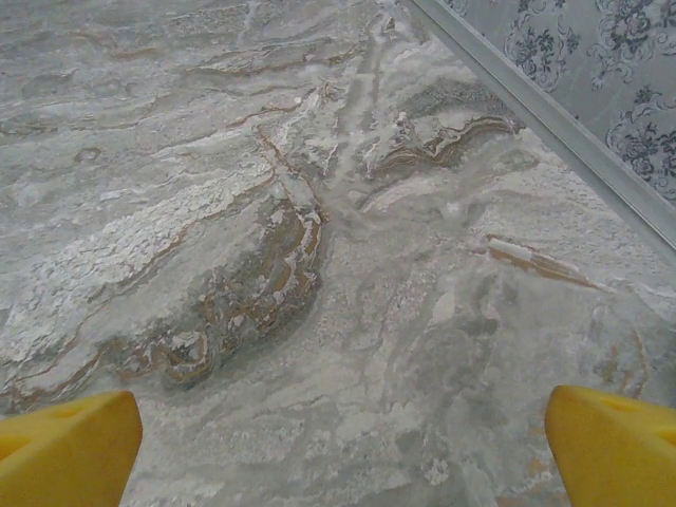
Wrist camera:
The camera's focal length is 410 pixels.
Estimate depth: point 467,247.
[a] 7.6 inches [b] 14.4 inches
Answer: a
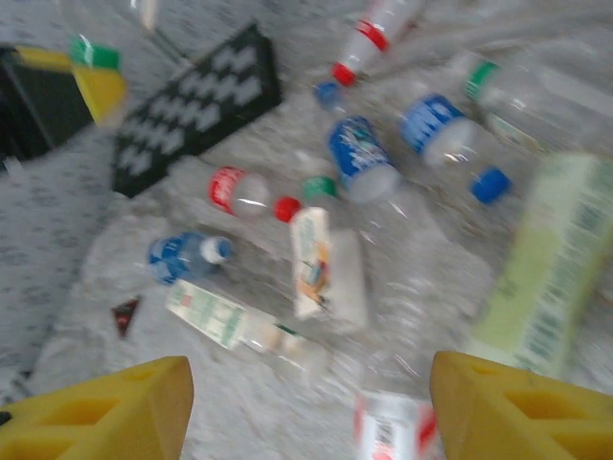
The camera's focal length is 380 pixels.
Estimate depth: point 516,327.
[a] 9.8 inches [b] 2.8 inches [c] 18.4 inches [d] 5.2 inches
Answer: a
